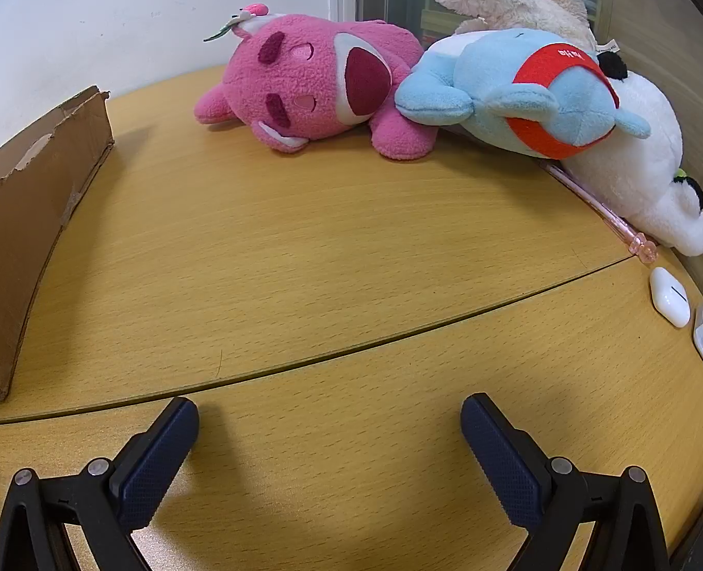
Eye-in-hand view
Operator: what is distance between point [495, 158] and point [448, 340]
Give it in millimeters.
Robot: 204 mm
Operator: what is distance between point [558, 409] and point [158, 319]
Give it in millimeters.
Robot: 189 mm
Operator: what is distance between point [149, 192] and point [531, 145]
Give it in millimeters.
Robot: 268 mm
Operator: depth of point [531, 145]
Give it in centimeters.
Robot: 15.6 cm
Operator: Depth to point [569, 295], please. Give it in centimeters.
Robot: 15.1 cm
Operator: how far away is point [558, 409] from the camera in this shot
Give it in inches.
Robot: 4.3 in
